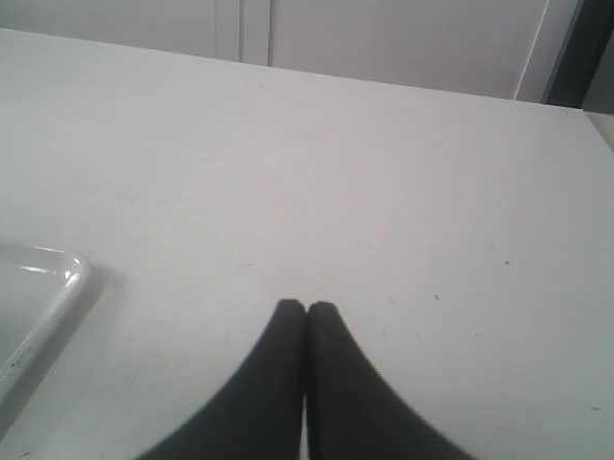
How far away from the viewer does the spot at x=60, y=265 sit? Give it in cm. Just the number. 35.7
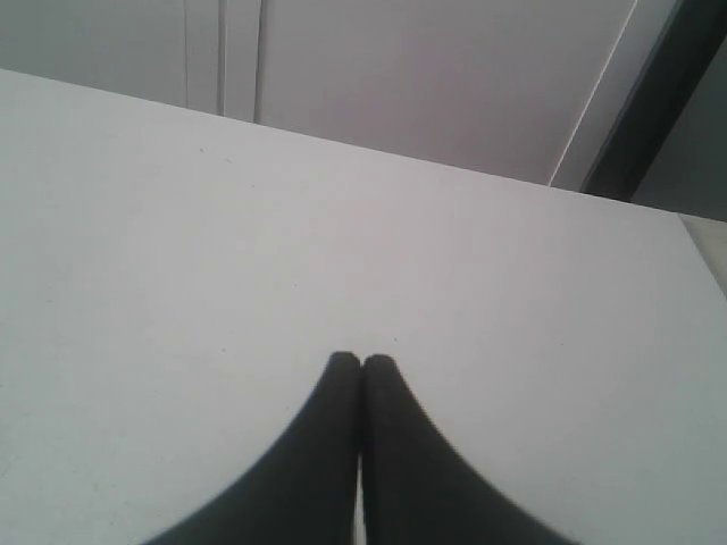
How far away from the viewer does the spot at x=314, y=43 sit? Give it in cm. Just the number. 61.5
